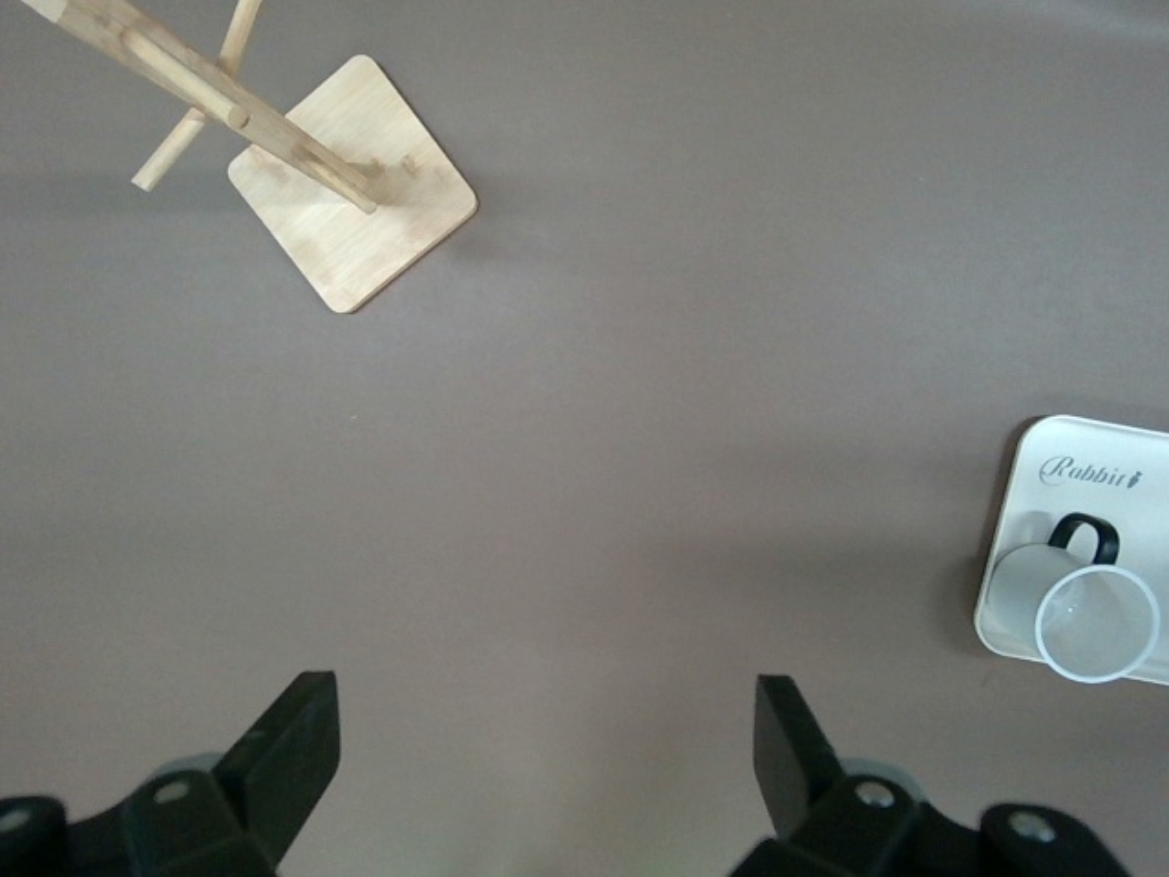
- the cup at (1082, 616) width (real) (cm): 10
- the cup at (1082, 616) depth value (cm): 61
